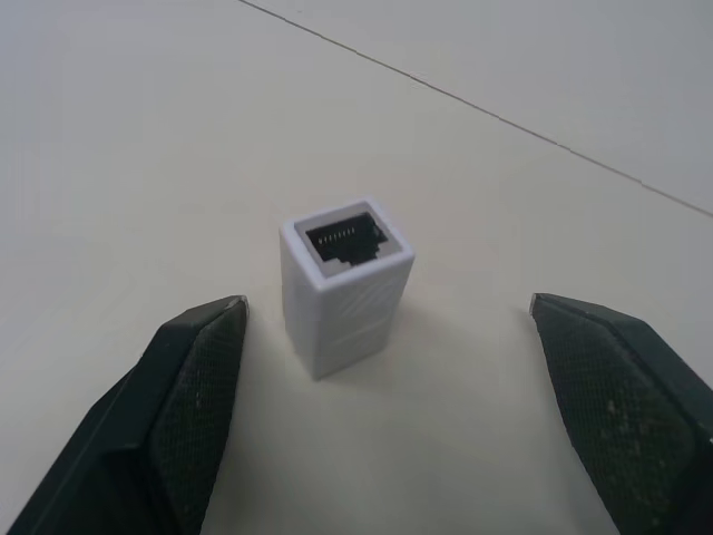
Question: Which is nearer in depth, the surface at (x=413, y=440) or the surface at (x=377, y=73)?
Answer: the surface at (x=413, y=440)

Question: Could you estimate how far the surface at (x=300, y=440) is from the camera?
Answer: 0.088 m

Question: Is the gap between the camera and the surface at (x=300, y=418) smaller than 0.2 m?
Answer: yes

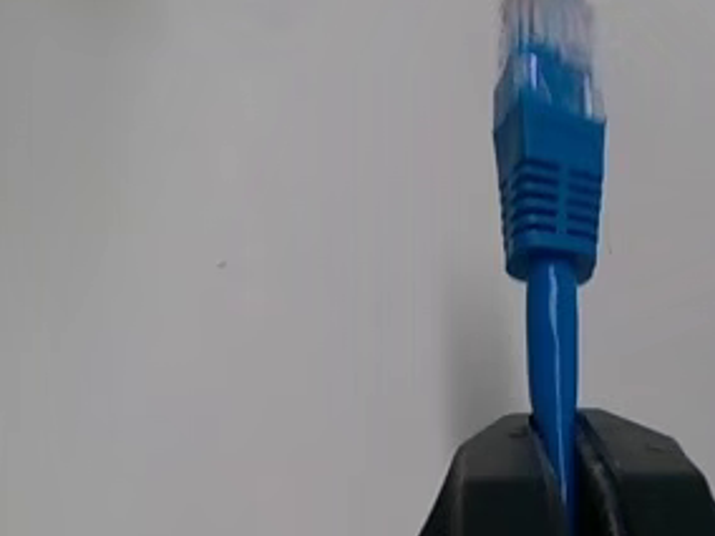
Question: Which is nearer in depth, the surface at (x=51, y=255) or the surface at (x=693, y=522)?
Answer: the surface at (x=693, y=522)

Question: Could you estimate how far the surface at (x=436, y=383) is from the camera?
Answer: 0.179 m

Question: Is the gap between the camera and the surface at (x=202, y=18) smaller than 0.1 m?
Answer: no

